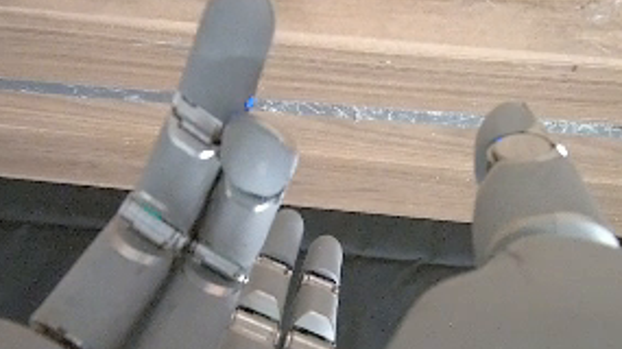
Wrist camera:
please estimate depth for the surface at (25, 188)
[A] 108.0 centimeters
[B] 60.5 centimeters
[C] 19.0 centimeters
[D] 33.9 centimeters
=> B
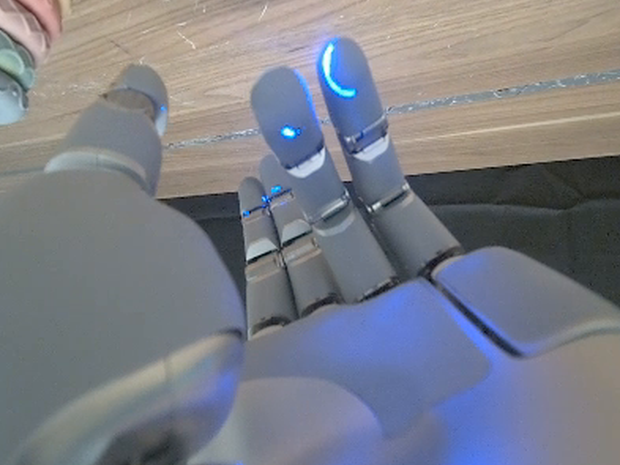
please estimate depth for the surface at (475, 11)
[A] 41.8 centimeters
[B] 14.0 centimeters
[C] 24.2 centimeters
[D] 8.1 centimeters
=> C
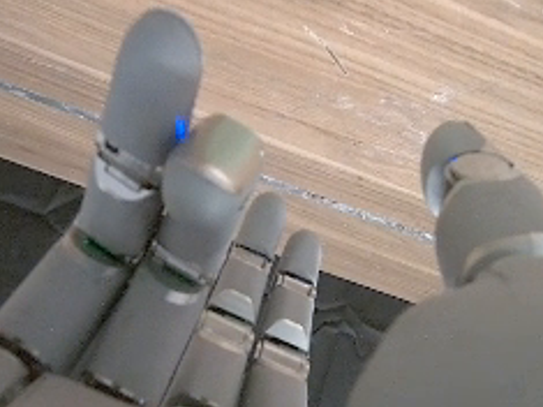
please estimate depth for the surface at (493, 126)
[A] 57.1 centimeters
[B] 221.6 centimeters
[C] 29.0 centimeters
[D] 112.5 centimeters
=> C
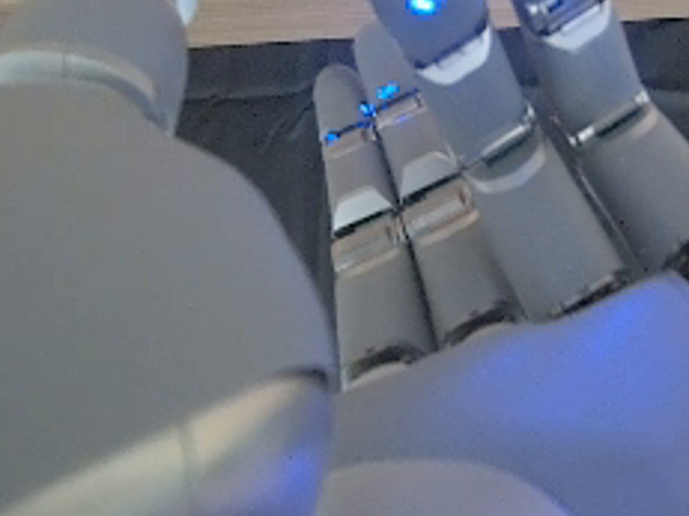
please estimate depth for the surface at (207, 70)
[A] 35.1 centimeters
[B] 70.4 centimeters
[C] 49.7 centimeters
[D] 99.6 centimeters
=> B
